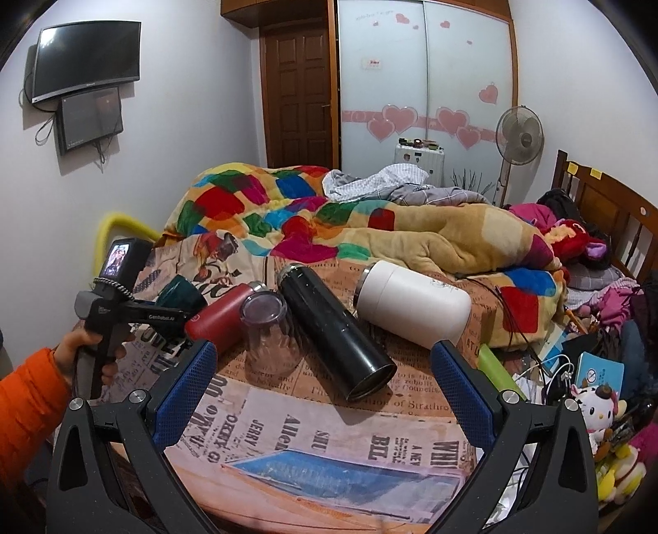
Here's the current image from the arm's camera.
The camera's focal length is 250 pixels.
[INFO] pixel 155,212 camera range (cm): 138
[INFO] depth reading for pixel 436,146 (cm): 154
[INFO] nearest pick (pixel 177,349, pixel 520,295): pixel 177,349
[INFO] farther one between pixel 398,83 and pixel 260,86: pixel 260,86
